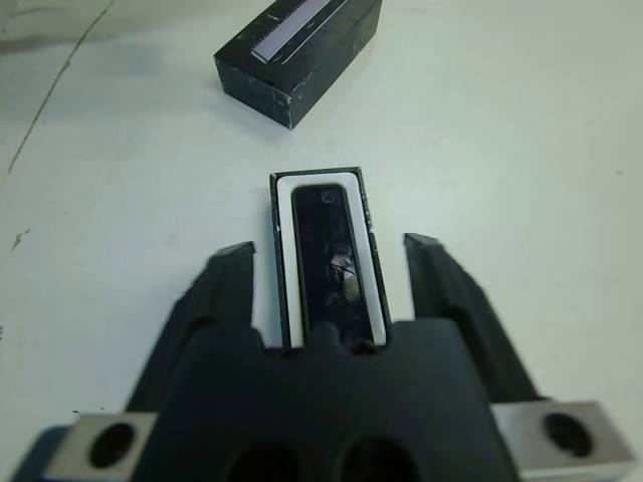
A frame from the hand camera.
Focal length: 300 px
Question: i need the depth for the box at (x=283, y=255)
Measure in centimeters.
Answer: Around 14.1 cm.

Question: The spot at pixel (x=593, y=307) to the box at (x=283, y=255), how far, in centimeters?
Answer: About 17.4 cm apart.

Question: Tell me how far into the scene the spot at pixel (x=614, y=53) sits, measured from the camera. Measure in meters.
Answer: 0.242 m or so.

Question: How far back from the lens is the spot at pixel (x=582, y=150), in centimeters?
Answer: It's 20.2 cm away.

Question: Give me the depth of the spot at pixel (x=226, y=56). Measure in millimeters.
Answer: I'd estimate 172 mm.

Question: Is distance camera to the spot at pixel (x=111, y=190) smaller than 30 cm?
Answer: Yes

